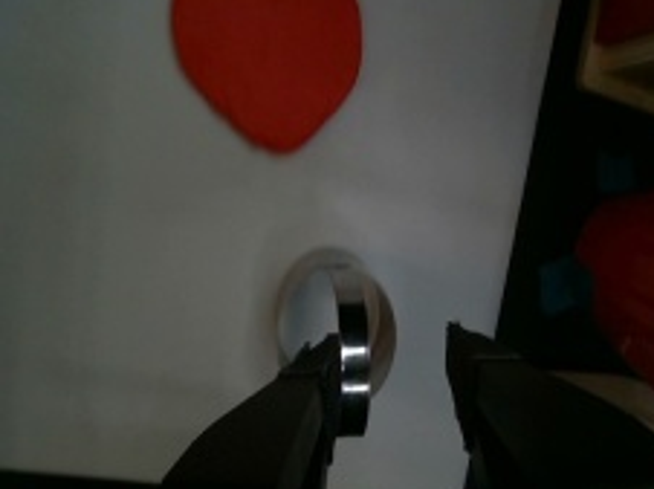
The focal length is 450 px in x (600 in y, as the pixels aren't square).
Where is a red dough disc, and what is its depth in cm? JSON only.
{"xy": [270, 36], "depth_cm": 22.3}
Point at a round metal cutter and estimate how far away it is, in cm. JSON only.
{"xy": [325, 313], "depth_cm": 25.0}
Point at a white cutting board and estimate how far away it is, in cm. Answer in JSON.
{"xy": [175, 276], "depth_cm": 23.1}
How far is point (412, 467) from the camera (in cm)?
27.6
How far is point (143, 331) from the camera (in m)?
0.23
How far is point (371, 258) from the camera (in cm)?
25.2
